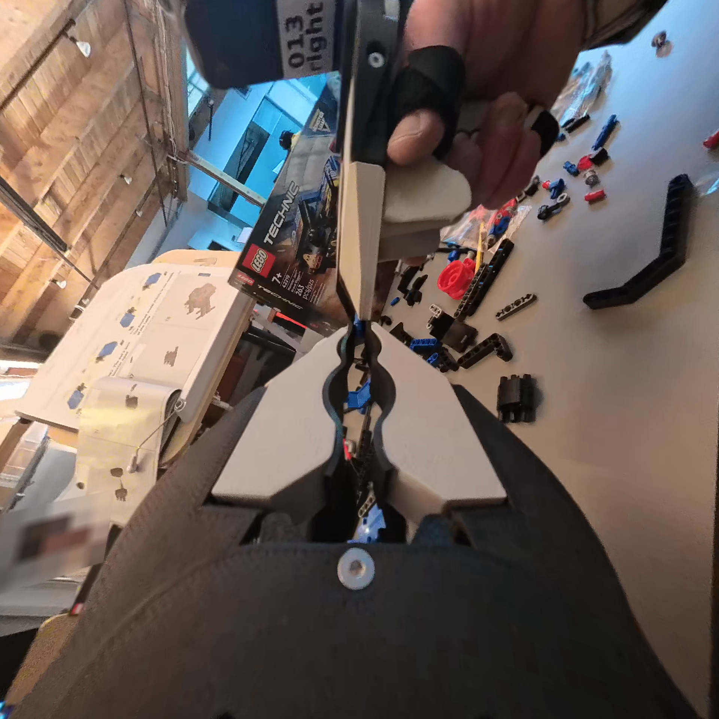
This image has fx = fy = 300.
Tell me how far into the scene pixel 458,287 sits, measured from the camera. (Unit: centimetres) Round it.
~28 cm
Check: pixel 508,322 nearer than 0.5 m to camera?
Yes
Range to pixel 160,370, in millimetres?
~400 mm
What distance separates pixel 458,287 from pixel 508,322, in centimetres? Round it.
~7 cm
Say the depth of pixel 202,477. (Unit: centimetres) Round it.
~7 cm
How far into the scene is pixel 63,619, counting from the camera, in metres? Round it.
~1.35 m
